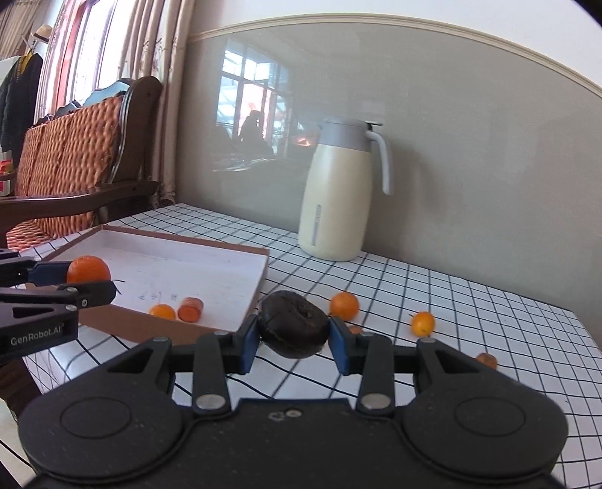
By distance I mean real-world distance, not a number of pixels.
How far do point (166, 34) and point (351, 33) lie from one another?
0.585 m

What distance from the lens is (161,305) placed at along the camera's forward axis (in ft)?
0.954

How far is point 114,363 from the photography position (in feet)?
0.219

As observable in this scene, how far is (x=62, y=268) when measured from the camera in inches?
6.50

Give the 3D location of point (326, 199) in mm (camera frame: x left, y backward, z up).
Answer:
(-57, -504, 103)

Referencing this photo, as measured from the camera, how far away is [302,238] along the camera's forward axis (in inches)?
22.13

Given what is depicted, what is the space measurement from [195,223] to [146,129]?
0.382 m

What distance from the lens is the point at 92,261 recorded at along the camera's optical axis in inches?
6.99

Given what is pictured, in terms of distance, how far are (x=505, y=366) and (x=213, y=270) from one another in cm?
46.4

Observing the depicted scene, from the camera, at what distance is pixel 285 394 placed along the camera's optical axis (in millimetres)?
241

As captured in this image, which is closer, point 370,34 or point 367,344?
point 367,344

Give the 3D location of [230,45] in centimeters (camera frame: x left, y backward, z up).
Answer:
(18.6, -62.4, 60.5)

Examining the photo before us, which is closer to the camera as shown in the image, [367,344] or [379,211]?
[367,344]

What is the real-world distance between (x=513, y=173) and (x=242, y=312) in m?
0.602

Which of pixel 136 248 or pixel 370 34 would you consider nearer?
pixel 136 248

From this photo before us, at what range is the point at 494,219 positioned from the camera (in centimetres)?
50.0

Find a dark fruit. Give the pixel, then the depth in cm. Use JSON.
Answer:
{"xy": [294, 329], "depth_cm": 12.6}

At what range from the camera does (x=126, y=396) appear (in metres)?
0.052
